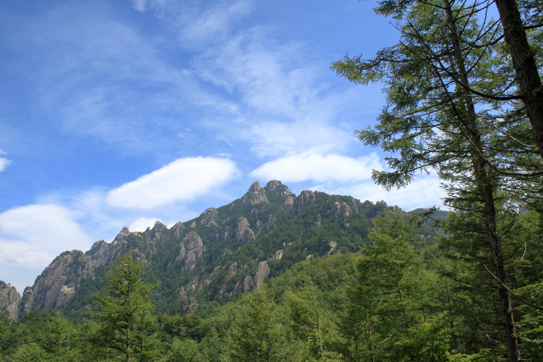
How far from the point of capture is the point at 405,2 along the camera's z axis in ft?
17.7

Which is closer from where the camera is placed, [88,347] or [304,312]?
[88,347]

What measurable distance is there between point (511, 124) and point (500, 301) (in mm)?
3697

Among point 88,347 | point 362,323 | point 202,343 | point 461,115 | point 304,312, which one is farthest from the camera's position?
point 202,343

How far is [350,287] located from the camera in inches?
393

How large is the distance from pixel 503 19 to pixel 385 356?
8.17 meters

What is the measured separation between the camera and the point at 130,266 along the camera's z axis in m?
13.2

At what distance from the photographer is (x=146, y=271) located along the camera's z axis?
12.8m

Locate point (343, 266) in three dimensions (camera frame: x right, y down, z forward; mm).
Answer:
(16738, 19742, 59531)

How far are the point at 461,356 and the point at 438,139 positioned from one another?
18.2ft

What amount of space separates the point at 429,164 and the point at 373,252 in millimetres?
6047

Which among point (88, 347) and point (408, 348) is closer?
point (408, 348)

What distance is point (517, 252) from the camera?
667 cm

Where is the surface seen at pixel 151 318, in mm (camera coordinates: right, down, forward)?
(-5860, 6731, 12617)

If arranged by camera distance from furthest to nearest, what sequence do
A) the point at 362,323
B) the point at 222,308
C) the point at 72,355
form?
the point at 222,308 > the point at 72,355 > the point at 362,323

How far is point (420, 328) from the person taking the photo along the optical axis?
6.75m

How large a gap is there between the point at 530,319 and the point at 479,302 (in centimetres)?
666

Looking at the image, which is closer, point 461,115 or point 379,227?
point 461,115

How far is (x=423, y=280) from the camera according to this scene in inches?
433

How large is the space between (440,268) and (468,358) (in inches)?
90.4

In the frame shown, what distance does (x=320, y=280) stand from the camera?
5491cm

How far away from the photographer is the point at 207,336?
4266 centimetres

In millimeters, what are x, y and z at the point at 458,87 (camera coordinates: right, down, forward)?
(3897, -1940, 5352)
